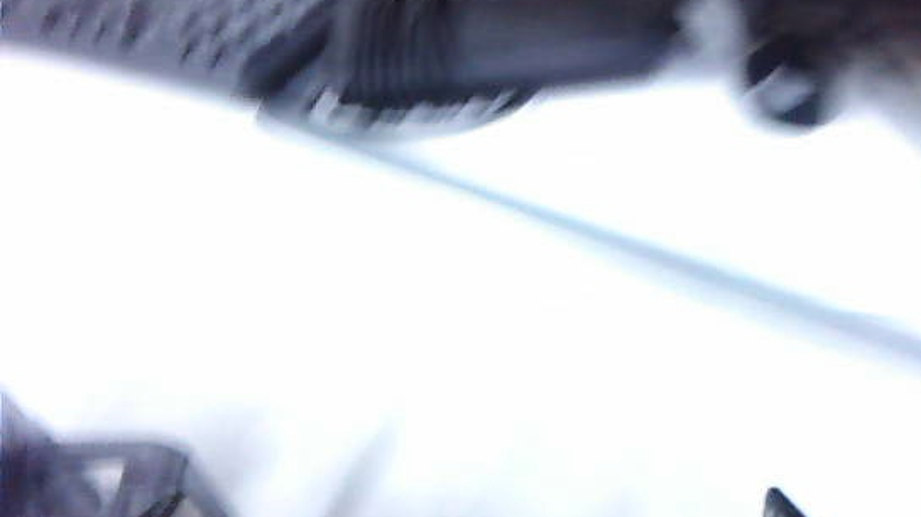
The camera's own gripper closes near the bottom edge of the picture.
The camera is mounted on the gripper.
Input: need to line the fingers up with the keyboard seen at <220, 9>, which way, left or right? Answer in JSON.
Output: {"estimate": "left"}
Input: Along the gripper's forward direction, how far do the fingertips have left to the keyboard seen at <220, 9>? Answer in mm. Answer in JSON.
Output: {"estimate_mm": 307}
